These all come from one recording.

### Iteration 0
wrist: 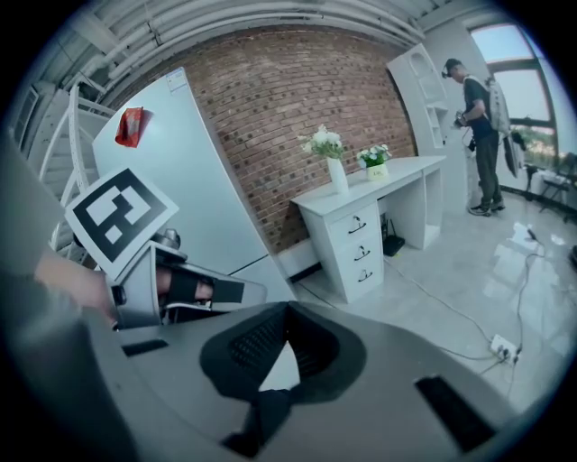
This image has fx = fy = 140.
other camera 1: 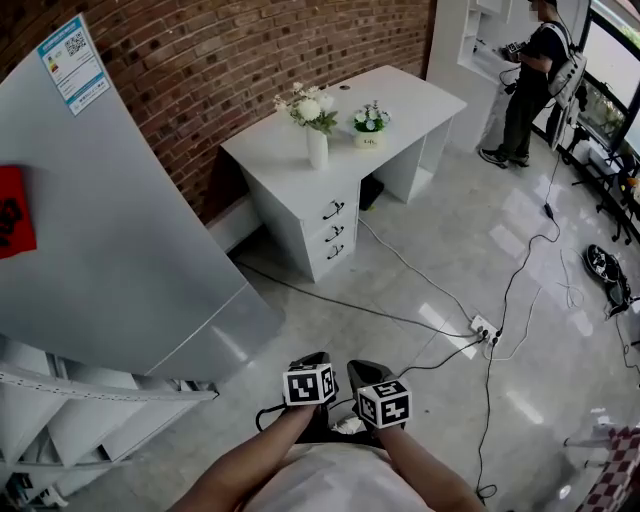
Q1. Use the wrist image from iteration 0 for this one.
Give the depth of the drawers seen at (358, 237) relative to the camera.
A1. 27 inches


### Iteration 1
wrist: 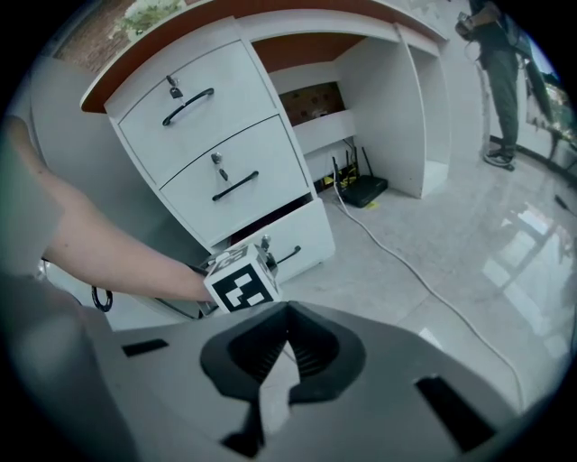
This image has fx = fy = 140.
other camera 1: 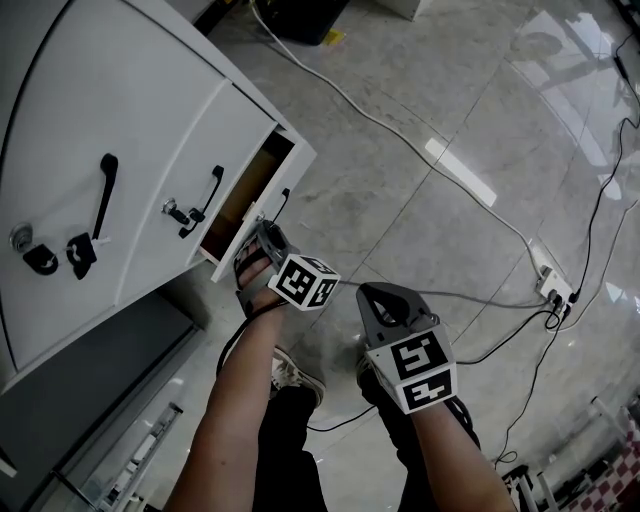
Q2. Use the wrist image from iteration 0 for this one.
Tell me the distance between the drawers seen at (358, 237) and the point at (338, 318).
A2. 28 inches

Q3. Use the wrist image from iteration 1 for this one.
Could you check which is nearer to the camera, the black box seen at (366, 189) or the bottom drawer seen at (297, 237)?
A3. the bottom drawer

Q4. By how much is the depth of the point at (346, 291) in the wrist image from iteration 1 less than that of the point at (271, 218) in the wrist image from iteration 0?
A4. 29 inches

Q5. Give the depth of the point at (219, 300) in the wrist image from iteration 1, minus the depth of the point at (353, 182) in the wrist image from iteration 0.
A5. -25 inches

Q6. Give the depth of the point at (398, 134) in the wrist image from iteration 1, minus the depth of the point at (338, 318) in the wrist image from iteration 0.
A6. 14 inches

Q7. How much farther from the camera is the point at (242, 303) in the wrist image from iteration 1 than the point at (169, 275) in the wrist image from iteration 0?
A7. 2 inches

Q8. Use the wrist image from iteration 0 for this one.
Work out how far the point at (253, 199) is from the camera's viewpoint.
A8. 40 inches

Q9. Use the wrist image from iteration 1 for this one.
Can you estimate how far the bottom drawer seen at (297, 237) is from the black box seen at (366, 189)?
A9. 20 inches

